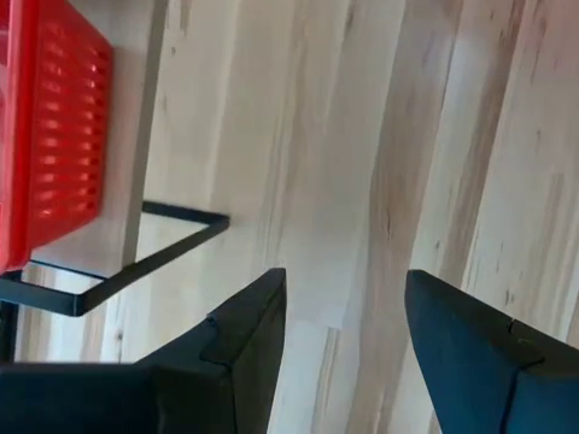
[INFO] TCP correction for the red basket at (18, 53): 4.4in to the left, 2.5in up
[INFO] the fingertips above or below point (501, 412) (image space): above
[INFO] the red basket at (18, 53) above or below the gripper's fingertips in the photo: above
